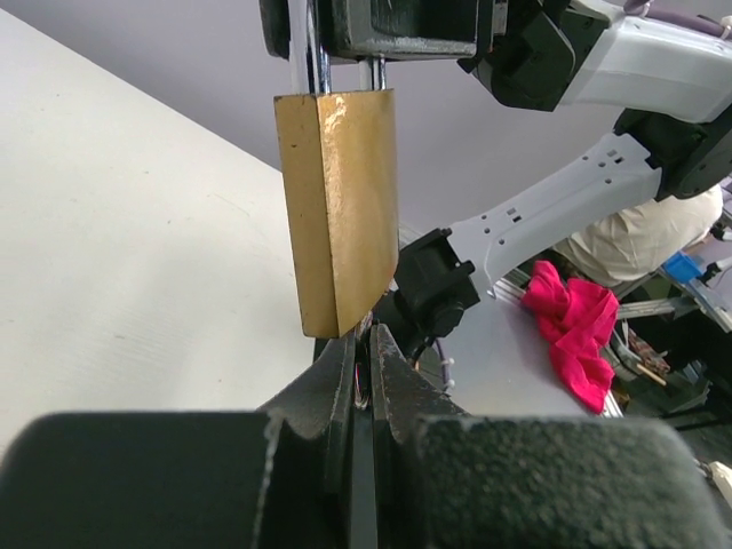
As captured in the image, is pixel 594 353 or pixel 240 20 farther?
pixel 594 353

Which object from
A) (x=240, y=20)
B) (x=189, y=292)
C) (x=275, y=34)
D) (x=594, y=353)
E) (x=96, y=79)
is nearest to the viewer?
(x=275, y=34)

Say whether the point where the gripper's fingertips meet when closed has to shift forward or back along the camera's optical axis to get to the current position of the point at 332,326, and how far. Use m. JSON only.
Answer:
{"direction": "back", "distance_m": 0.046}

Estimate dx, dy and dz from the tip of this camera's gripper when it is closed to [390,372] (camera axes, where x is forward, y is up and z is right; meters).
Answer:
(-0.049, -0.003, 0.007)

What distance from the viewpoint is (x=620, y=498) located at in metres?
0.030

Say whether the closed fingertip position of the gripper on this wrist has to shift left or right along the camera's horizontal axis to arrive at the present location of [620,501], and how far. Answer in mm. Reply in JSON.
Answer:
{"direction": "right", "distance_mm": 19}

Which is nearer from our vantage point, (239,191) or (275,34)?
(275,34)

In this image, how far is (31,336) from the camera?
30.8 cm

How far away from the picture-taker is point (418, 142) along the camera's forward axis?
0.702m

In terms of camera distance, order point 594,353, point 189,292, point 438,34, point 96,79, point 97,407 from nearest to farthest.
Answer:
point 438,34 < point 97,407 < point 189,292 < point 96,79 < point 594,353

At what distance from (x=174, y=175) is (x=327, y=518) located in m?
0.526

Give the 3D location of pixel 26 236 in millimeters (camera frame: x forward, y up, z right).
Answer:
(356, 36, -274)

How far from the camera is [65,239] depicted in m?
0.375

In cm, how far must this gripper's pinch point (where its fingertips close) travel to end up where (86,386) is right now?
25.7

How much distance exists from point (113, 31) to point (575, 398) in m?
0.879

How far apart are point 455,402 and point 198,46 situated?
58.0 cm

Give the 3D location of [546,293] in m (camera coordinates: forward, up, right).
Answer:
(0.833, -0.022, 0.330)

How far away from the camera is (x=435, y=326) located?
442mm

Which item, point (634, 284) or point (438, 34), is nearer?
point (438, 34)

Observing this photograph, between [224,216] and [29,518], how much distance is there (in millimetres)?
520

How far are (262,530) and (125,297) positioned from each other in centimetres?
38.8

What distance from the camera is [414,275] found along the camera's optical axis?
17.64 inches

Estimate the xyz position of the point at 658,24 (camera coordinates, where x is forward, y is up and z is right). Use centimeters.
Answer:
(30.4, 17.6, 19.8)

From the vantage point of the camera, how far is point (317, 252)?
0.097 metres

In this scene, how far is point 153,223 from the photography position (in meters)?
0.447

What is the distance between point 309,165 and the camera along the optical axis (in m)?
0.089

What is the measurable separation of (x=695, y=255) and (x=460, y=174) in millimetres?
2981
